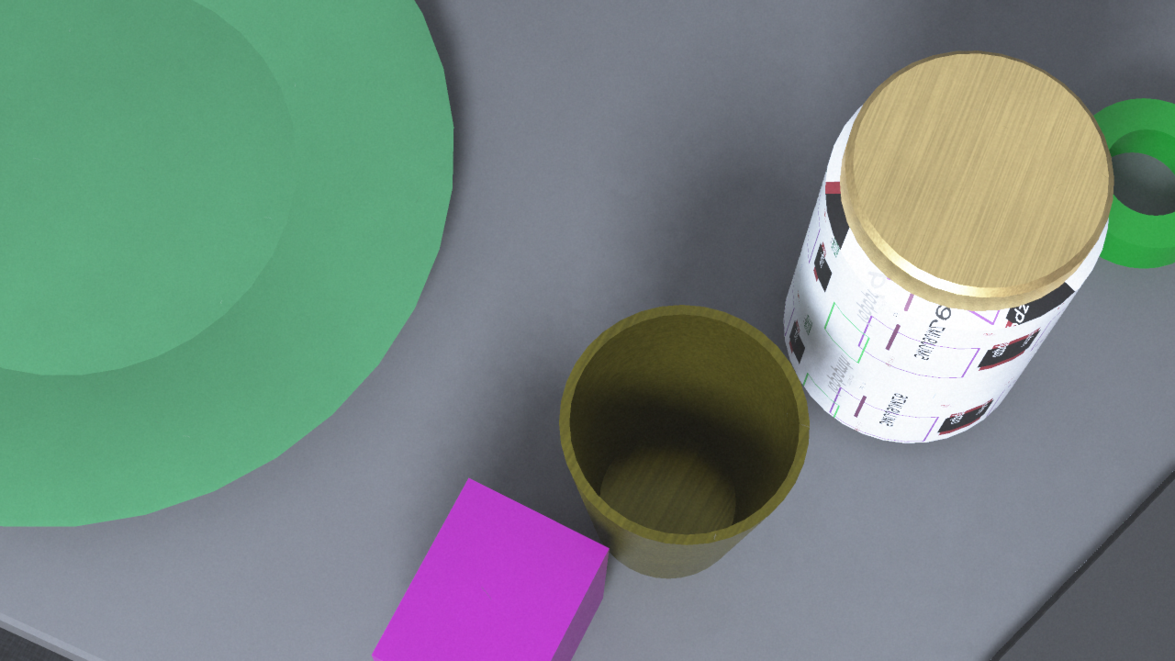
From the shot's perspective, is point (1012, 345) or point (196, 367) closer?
point (1012, 345)

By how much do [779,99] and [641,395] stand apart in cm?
13.9

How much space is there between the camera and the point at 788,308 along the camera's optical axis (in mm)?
687

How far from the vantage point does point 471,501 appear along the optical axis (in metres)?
0.61

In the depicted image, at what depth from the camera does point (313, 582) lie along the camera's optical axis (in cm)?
67.3

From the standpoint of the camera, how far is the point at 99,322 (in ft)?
2.29

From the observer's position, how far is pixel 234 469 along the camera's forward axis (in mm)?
669

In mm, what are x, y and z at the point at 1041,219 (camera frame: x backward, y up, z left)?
(-573, 30, -125)

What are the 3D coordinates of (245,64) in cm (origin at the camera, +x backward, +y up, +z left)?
(-73.1, 9.3, 12.0)

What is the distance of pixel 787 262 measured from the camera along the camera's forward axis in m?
0.71

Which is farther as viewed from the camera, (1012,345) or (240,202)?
(240,202)

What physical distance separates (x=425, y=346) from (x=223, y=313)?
0.07 metres

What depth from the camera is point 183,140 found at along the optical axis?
0.72m

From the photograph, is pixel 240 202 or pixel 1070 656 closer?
pixel 1070 656

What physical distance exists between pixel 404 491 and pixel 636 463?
0.08 m

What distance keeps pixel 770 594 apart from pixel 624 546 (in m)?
0.07

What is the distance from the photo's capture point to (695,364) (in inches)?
25.17

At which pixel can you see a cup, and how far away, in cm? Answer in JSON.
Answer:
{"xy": [682, 435], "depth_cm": 68.7}
